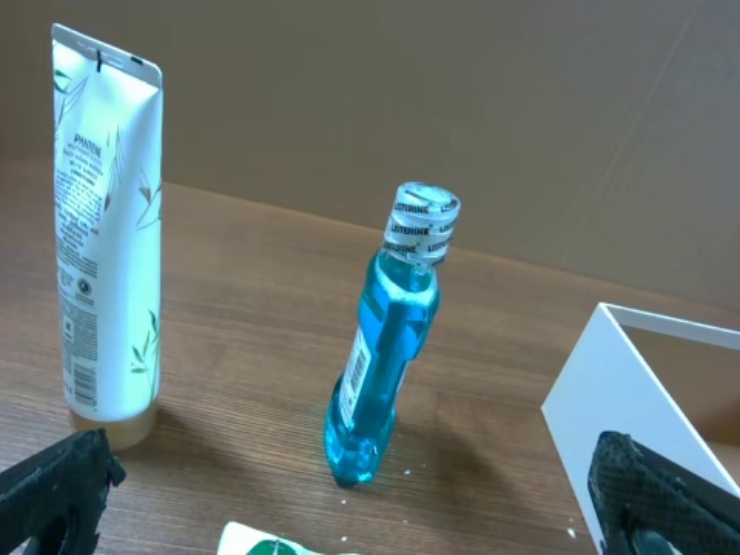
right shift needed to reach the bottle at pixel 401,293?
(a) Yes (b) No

a

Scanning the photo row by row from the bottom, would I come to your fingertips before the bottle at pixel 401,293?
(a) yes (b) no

a

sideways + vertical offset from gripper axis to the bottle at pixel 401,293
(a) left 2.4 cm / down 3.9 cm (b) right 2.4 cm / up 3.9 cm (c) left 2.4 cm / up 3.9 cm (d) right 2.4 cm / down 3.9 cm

d

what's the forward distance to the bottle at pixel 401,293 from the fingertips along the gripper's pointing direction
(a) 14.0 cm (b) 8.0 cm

a

